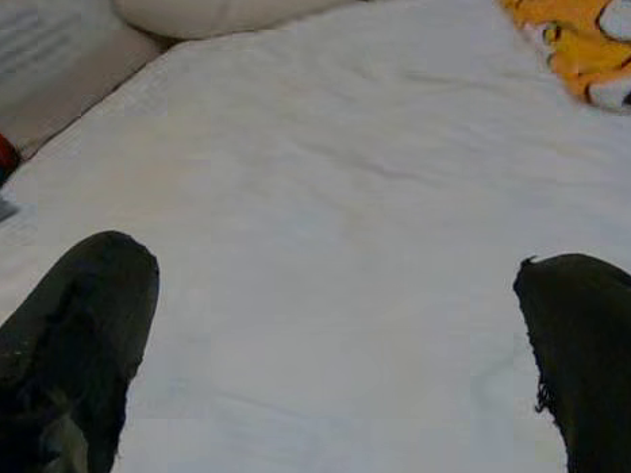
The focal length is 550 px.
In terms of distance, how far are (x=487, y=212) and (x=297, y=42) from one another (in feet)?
2.094

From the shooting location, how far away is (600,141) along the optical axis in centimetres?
48.1

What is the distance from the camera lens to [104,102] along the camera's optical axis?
96.9 centimetres

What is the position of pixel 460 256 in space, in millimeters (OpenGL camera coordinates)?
(105, -14, -403)

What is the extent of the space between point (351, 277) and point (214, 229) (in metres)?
0.163

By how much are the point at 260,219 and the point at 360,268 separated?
13.0 cm

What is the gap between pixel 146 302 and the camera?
0.099m

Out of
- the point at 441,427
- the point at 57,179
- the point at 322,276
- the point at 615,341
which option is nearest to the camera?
the point at 615,341

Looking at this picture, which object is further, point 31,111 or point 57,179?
point 31,111

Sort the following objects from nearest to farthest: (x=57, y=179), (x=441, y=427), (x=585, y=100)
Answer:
1. (x=441, y=427)
2. (x=585, y=100)
3. (x=57, y=179)

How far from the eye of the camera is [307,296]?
0.406 meters

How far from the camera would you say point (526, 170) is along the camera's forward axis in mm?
470

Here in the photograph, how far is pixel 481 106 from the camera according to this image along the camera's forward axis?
1.936 feet

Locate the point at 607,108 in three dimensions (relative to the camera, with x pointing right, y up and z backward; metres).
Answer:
(0.275, 0.120, -0.520)

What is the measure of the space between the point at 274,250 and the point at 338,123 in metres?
0.238

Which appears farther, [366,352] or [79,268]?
[366,352]

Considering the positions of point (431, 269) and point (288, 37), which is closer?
point (431, 269)

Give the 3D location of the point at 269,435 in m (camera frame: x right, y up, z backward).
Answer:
(-0.027, -0.114, -0.316)

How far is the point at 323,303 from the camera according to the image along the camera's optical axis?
396 mm

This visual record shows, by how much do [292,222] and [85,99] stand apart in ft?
2.159

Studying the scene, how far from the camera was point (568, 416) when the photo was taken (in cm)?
8.8

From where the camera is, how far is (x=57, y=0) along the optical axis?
976 mm

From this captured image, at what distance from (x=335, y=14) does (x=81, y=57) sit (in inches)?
19.21
